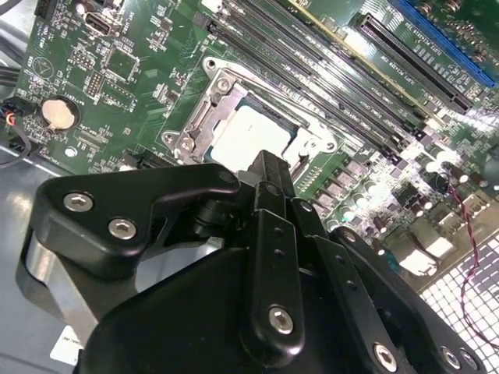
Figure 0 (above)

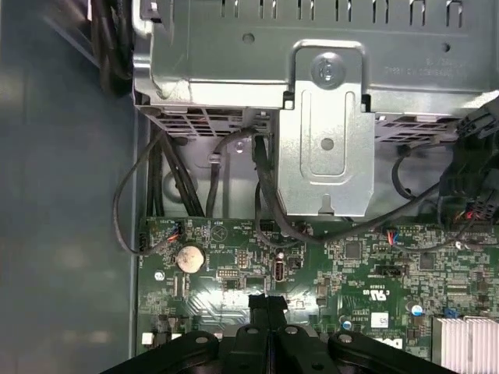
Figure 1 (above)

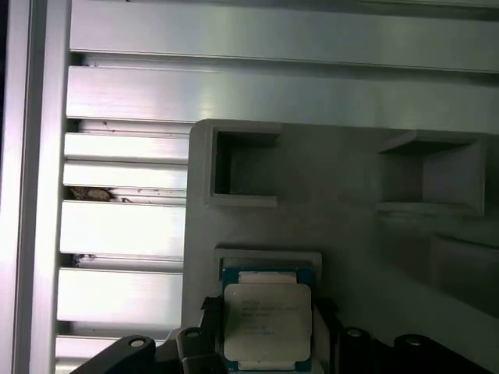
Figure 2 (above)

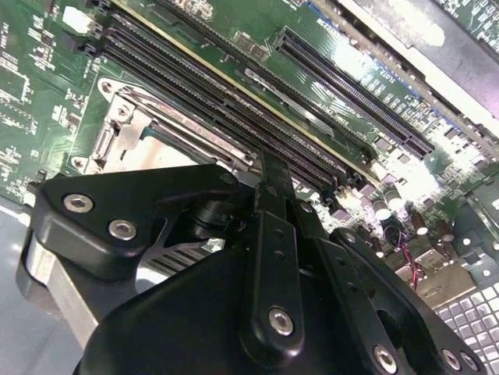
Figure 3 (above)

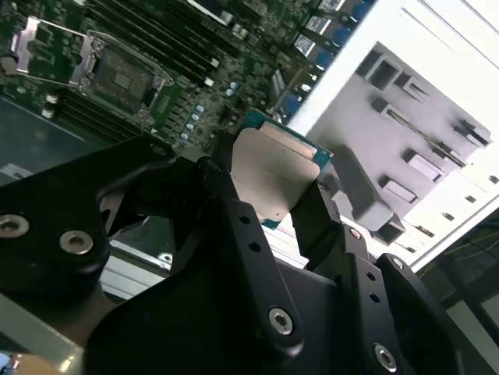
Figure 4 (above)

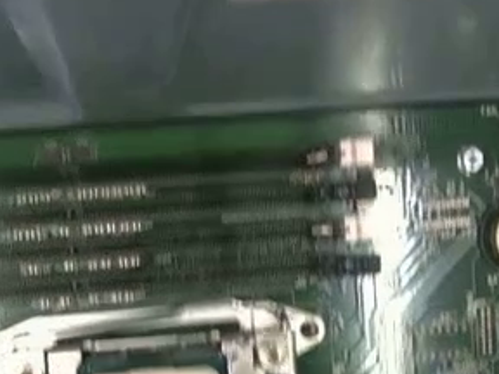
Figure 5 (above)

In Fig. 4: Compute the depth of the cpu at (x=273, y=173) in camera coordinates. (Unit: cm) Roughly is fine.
Roughly 14 cm.
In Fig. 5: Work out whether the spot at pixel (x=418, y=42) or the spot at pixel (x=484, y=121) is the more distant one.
The spot at pixel (x=484, y=121).
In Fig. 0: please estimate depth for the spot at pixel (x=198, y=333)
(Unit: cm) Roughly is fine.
Roughly 6 cm.
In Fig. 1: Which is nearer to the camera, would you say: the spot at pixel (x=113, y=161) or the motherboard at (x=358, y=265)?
The spot at pixel (x=113, y=161).
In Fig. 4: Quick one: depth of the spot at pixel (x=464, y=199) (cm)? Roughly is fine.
Roughly 46 cm.
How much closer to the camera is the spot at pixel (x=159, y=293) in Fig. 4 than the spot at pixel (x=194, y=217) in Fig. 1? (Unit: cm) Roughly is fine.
17 cm.
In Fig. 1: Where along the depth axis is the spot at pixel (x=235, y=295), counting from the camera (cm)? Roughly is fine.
Roughly 24 cm.
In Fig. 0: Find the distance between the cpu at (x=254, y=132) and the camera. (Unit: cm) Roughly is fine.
Roughly 20 cm.
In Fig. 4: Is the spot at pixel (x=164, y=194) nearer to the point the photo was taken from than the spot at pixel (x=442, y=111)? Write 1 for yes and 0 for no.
1
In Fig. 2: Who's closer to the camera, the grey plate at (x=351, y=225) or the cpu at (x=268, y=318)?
The cpu.
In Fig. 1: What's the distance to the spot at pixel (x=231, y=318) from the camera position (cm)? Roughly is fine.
Roughly 24 cm.
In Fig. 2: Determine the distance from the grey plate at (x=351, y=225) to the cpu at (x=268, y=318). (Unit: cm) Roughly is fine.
Roughly 7 cm.
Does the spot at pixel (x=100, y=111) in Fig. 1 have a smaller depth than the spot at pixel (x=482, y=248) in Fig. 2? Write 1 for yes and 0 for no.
0
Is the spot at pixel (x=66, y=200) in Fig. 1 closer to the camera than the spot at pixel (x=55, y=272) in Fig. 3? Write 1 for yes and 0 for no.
0
